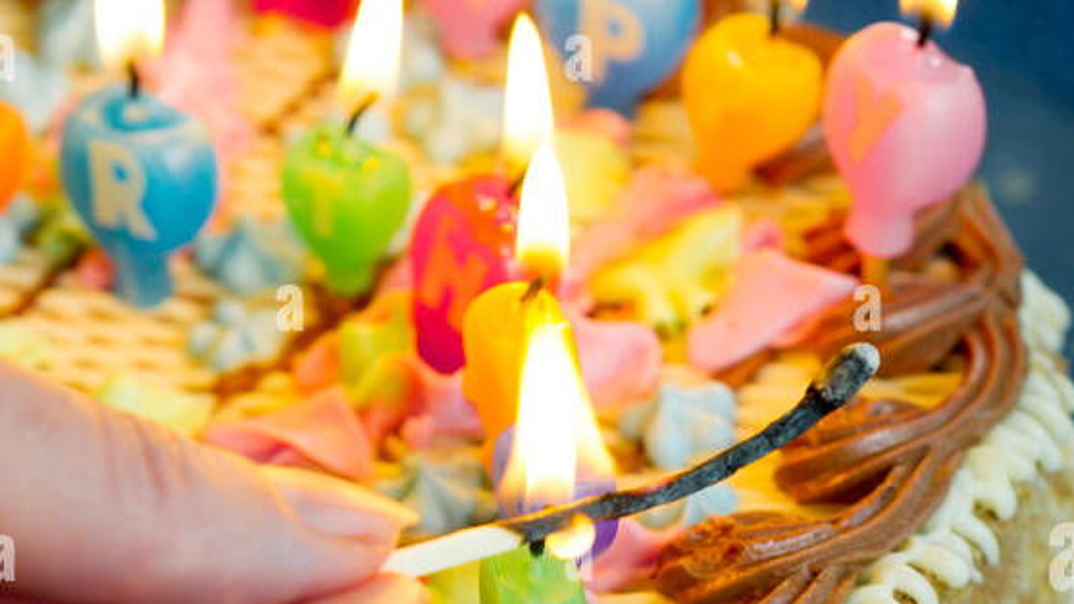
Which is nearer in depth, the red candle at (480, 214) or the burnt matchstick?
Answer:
the burnt matchstick
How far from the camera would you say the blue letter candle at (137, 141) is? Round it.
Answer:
56 cm
